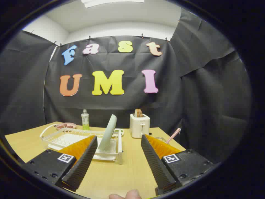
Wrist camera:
Operator: Camera-to-toaster at (139, 125) range?
Robot: 57.4cm
Operator: Estimate, in the real 3D scene, the distance from pixel (89, 113) to the toaster at (139, 125).
Robot: 59.1cm
Operator: Is the white dish rack at (71, 139) less than 20cm from the camera?
Robot: no
Operator: Relative to the camera, is pixel (134, 123) nearer than pixel (89, 113)?
Robot: yes
Operator: Estimate the extra distance from the camera to pixel (167, 130) compared with pixel (141, 151).
Robot: 56.7cm
Operator: Pixel (165, 152) or pixel (117, 60), which one's closer?
Robot: pixel (165, 152)
Operator: In this picture, how far from the camera is pixel (168, 58)?
Robot: 102.7cm
